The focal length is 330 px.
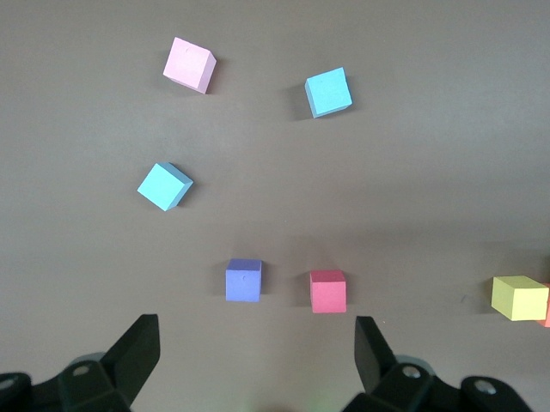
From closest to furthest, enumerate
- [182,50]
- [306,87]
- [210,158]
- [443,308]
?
[182,50] < [306,87] < [210,158] < [443,308]

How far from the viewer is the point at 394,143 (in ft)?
1.996

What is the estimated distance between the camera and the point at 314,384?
27.31 inches

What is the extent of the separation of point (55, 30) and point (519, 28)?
81.1cm

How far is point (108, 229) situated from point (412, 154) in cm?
59.3

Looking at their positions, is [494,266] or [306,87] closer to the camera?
[306,87]

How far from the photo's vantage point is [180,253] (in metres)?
0.650

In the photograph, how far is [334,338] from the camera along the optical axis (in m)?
0.676

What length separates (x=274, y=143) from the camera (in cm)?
61.2

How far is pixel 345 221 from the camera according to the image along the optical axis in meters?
0.635

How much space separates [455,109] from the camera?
0.596 meters

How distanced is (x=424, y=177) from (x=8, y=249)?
0.819 m

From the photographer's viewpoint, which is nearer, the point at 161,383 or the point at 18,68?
the point at 18,68

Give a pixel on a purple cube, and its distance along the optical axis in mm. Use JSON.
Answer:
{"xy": [242, 280], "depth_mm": 596}

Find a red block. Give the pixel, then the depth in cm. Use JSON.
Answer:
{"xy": [326, 291], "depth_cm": 59.4}

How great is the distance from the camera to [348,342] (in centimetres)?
67.7

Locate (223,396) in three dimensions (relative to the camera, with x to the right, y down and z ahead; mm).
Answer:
(-114, 396, 702)

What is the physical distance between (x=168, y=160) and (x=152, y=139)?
4.8cm

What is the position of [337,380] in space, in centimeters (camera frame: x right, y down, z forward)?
(12.5, 35.8, 69.2)
